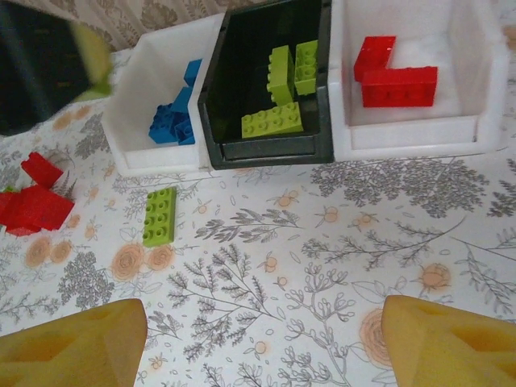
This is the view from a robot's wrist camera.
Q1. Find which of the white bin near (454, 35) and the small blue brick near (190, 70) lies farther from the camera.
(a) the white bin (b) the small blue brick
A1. b

